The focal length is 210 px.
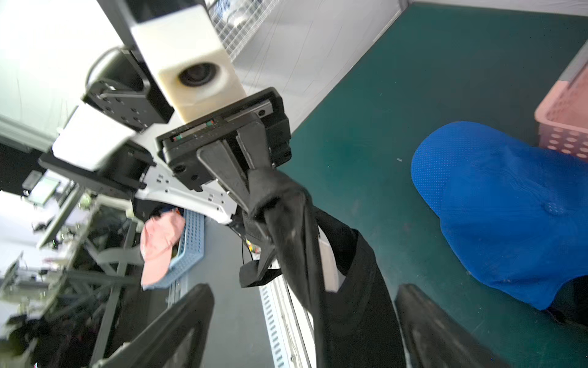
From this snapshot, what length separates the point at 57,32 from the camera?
0.453 m

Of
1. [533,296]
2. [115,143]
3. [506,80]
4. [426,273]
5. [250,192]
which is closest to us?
[250,192]

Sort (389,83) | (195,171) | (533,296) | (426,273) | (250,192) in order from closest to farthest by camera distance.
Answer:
(250,192), (195,171), (533,296), (426,273), (389,83)

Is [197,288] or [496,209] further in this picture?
[496,209]

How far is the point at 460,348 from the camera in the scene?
0.199 feet

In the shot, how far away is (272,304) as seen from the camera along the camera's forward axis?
0.509 m

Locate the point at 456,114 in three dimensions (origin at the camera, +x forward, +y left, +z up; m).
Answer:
(0.446, -0.335, 0.129)

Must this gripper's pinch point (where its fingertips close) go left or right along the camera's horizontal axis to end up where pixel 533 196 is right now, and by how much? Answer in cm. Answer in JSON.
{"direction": "right", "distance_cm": 27.7}

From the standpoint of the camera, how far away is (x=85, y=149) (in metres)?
0.304

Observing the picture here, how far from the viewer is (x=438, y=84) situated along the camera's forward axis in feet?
1.650

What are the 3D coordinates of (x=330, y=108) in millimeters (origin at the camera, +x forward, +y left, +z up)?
(716, -102, 228)

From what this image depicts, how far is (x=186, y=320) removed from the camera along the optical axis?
7.7 cm

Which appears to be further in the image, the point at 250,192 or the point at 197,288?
the point at 250,192

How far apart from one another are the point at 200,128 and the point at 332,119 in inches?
22.99

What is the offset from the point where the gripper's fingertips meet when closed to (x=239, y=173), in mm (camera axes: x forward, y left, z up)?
(41, 42, 54)

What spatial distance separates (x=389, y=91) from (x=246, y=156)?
22.70 inches

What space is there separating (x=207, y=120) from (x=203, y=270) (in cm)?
75.8

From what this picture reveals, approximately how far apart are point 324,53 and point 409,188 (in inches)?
19.59

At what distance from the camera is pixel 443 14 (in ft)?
1.950

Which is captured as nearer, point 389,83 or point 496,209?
point 496,209

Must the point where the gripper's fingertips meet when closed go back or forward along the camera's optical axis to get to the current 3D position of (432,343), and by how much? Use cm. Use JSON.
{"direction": "back", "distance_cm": 2.2}

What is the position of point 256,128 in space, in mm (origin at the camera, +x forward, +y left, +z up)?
(144, 31, 33)

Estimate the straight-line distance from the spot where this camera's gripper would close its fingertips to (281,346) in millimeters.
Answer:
458

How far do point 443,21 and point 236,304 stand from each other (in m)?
0.950

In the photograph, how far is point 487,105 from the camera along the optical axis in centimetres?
41.5

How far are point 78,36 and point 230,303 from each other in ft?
2.355

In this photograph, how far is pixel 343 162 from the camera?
1.885 feet
